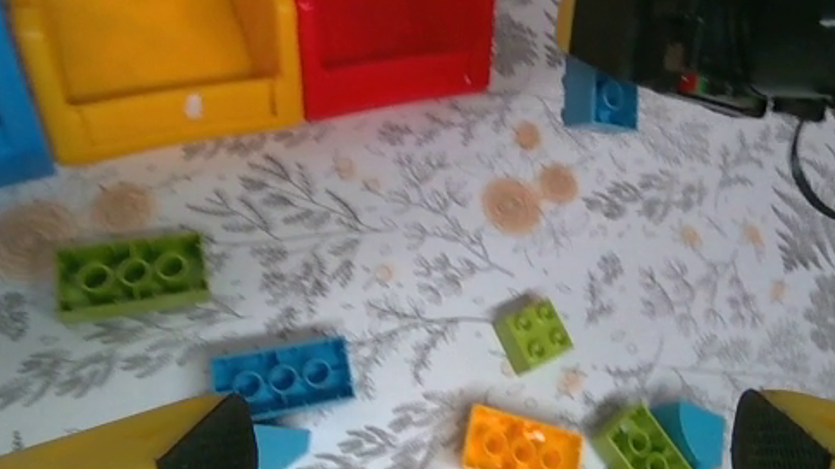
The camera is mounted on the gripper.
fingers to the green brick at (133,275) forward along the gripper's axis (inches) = 7.7
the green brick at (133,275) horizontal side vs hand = left
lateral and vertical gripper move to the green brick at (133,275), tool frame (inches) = 6.6 to the left / 4.2 down
